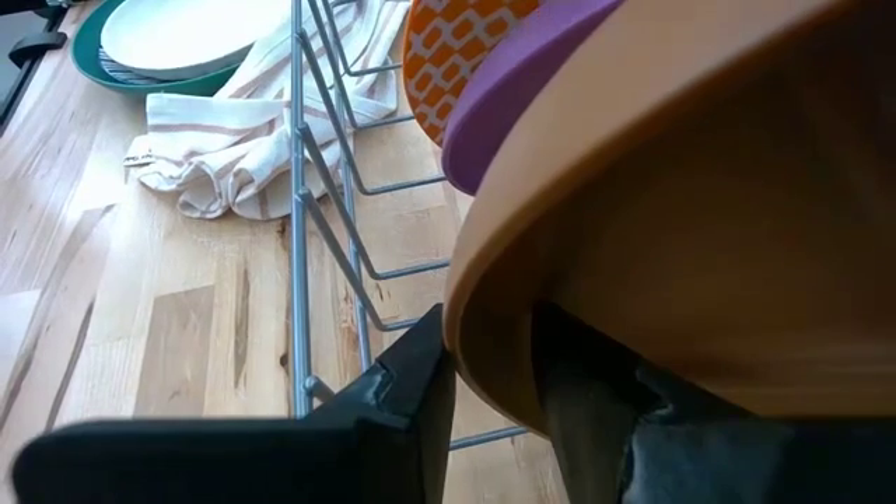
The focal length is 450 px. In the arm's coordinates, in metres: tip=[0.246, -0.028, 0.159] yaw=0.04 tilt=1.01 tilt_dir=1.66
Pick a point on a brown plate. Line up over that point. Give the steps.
Brown plate: pixel (682, 210)
Where the gripper would land: (490, 328)
Error right in the image ≈ 0.047 m
Error up in the image ≈ 0.022 m
Image right, in the arm's axes = (cos(yaw), sin(yaw)) = (cos(0.04), sin(0.04)) = (0.999, 0.040)
Image up, in the arm's axes = (-sin(yaw), cos(yaw)) = (-0.040, 0.999)
Move = error right * image right + error up * image up = 0.047 * (0.999, 0.040) + 0.022 * (-0.040, 0.999) = (0.046, 0.024) m
Goal = tip + move = (0.246, -0.028) + (0.046, 0.024) = (0.292, -0.004) m
Length of the move = sqrt(0.046^2 + 0.024^2) = 0.052 m
Lined up before moving (within 0.02 m)? 0.052 >= 0.02, so no
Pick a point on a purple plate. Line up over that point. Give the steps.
Purple plate: pixel (514, 72)
Where the gripper would land: (490, 328)
Error right in the image ≈ 0.012 m
Error up in the image ≈ 0.078 m
Image right, in the arm's axes = (cos(yaw), sin(yaw)) = (cos(0.04), sin(0.04)) = (0.999, 0.040)
Image up, in the arm's axes = (-sin(yaw), cos(yaw)) = (-0.040, 0.999)
Move = error right * image right + error up * image up = 0.012 * (0.999, 0.040) + 0.078 * (-0.040, 0.999) = (0.009, 0.078) m
Goal = tip + move = (0.246, -0.028) + (0.009, 0.078) = (0.255, 0.050) m
Length of the move = sqrt(0.009^2 + 0.078^2) = 0.079 m
Lined up before moving (within 0.02 m)? 0.079 >= 0.02, so no
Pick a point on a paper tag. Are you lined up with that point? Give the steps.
Paper tag: pixel (137, 158)
Where the gripper would land: (490, 328)
Error right in the image ≈ -0.302 m
Error up in the image ≈ 0.258 m
Image right, in the arm's axes = (cos(yaw), sin(yaw)) = (cos(0.04), sin(0.04)) = (0.999, 0.040)
Image up, in the arm's axes = (-sin(yaw), cos(yaw)) = (-0.040, 0.999)
Move = error right * image right + error up * image up = -0.302 * (0.999, 0.040) + 0.258 * (-0.040, 0.999) = (-0.312, 0.246) m
Goal = tip + move = (0.246, -0.028) + (-0.312, 0.246) = (-0.066, 0.218) m
Length of the move = sqrt((-0.312)^2 + 0.246^2) = 0.397 m
Lined up (within 0.02 m)? 0.397 >= 0.02, so no
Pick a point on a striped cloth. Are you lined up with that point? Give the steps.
Striped cloth: pixel (216, 139)
Where the gripper would land: (490, 328)
Error right in the image ≈ -0.211 m
Error up in the image ≈ 0.246 m
Image right, in the arm's axes = (cos(yaw), sin(yaw)) = (cos(0.04), sin(0.04)) = (0.999, 0.040)
Image up, in the arm's axes = (-sin(yaw), cos(yaw)) = (-0.040, 0.999)
Move = error right * image right + error up * image up = -0.211 * (0.999, 0.040) + 0.246 * (-0.040, 0.999) = (-0.221, 0.237) m
Goal = tip + move = (0.246, -0.028) + (-0.221, 0.237) = (0.025, 0.209) m
Length of the move = sqrt((-0.221)^2 + 0.237^2) = 0.324 m
Lined up (within 0.02 m)? 0.324 >= 0.02, so no
